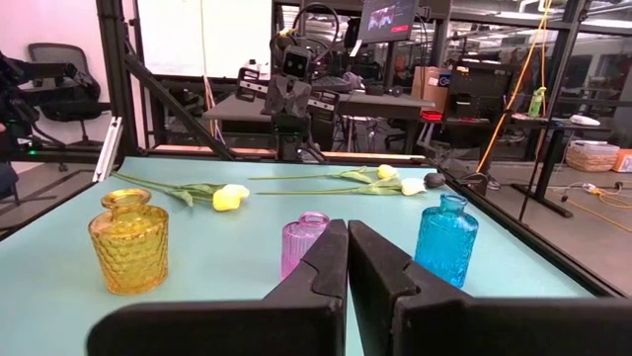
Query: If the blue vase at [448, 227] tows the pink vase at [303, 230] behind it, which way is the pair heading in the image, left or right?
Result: right
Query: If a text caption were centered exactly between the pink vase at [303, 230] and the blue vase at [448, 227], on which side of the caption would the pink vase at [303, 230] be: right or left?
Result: left
